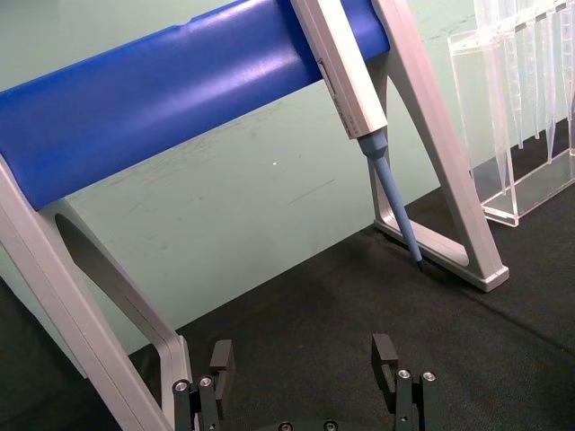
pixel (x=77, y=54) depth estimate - 56 centimeters
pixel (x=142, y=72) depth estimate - 22 centimeters
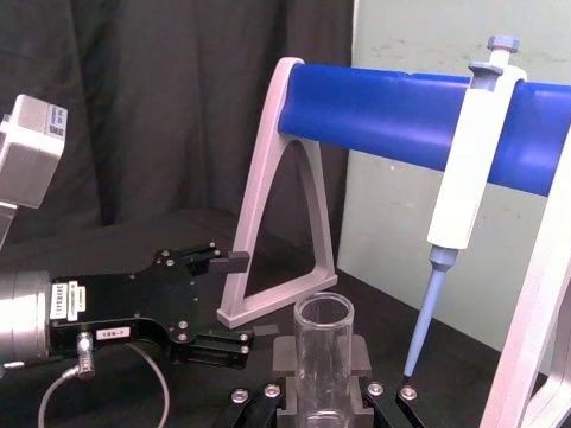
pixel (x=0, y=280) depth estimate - 29 centimeters
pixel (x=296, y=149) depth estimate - 51 centimeters
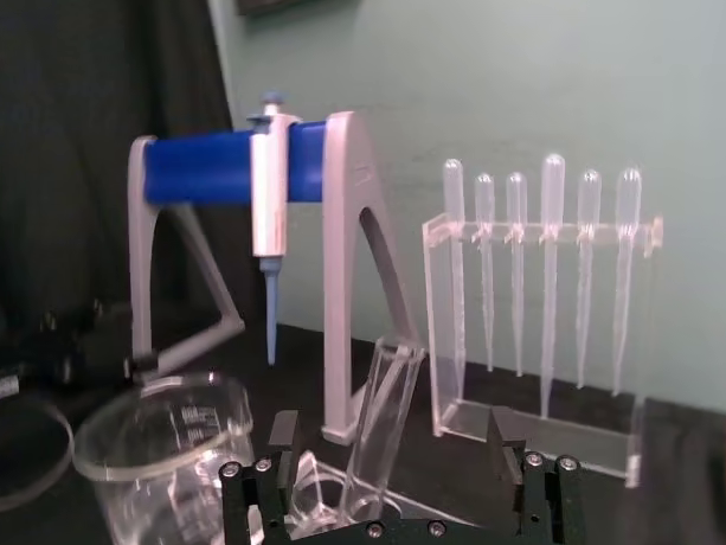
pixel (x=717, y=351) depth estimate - 67 centimeters
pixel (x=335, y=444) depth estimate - 42 centimeters
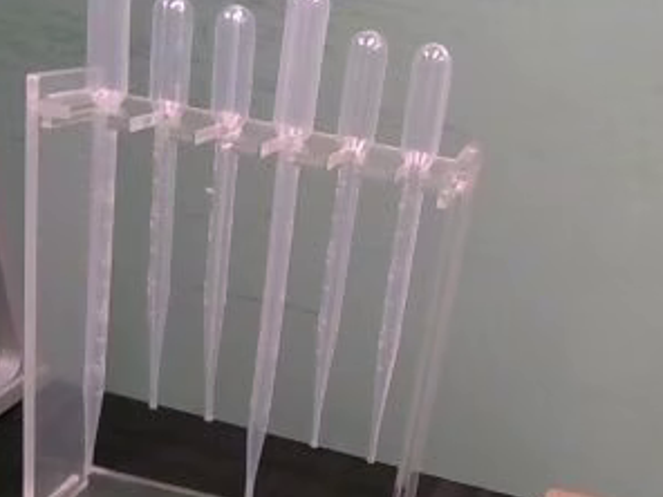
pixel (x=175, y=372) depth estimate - 87 centimeters
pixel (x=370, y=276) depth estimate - 78 centimeters
